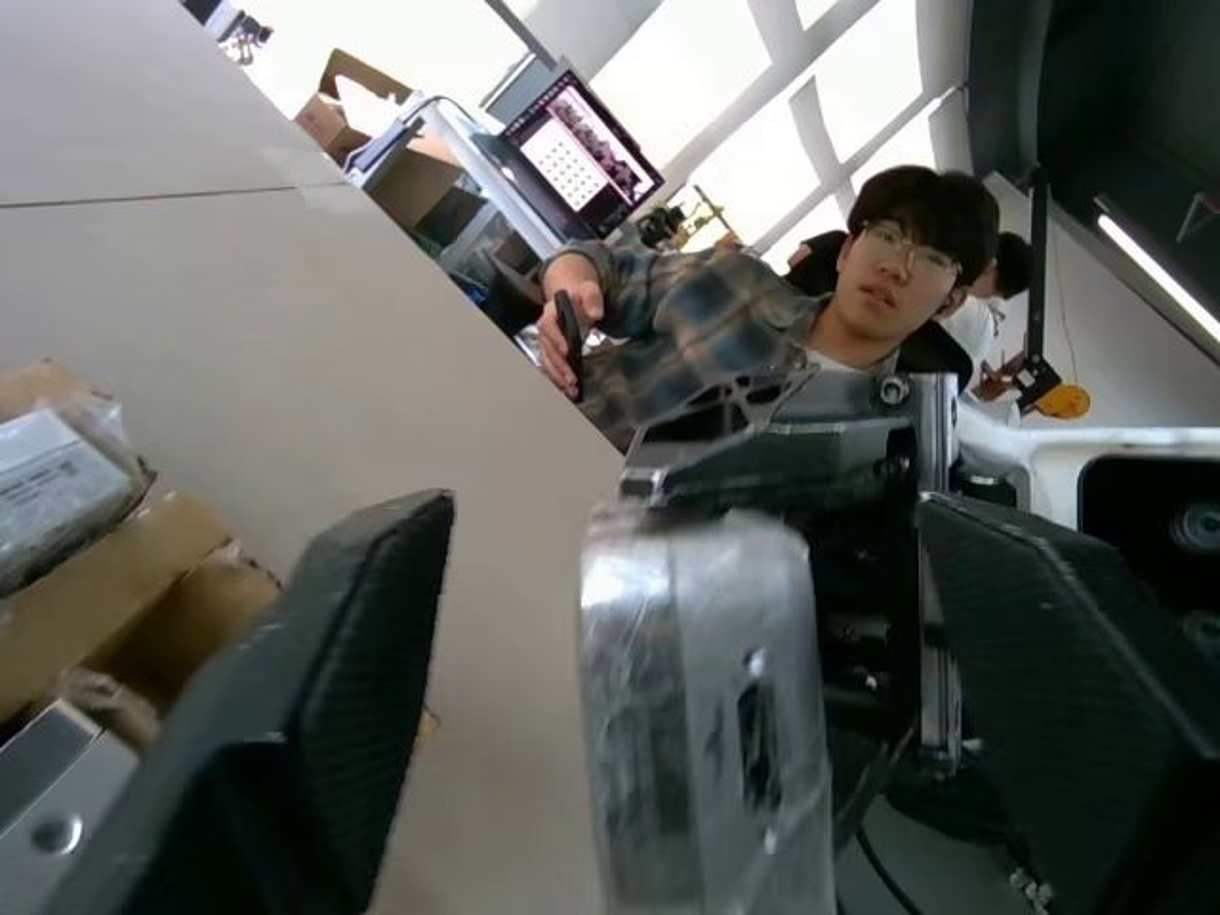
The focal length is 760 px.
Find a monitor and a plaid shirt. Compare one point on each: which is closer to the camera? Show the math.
Monitor: at (565, 134), depth ≈ 147.6 cm
Plaid shirt: at (706, 315), depth ≈ 100.4 cm
Compare the depths: 100.4 < 147.6
Closer: plaid shirt
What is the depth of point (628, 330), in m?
1.09
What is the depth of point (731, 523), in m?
0.10
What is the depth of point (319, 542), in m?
0.08
